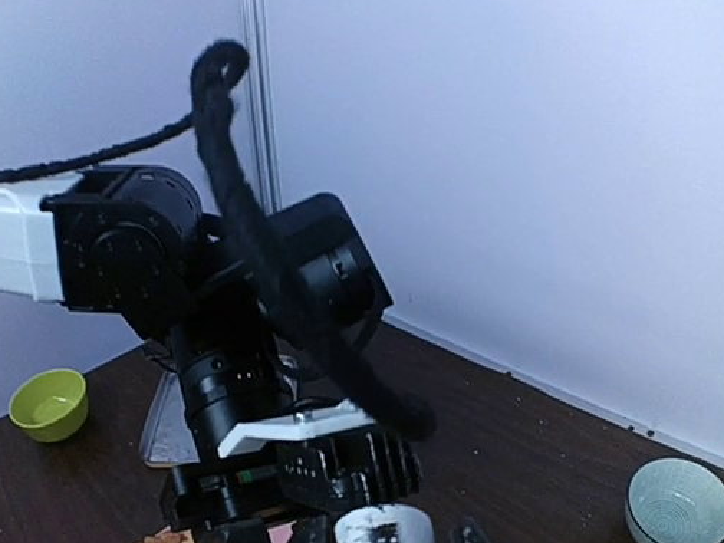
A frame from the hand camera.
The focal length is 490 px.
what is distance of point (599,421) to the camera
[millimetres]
515 mm
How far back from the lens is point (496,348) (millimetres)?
645 mm
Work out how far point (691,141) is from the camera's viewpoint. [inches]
15.1 in
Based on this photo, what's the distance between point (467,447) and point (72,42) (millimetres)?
724 mm
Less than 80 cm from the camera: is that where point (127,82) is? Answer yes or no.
yes
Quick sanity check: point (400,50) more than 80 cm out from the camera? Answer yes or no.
no
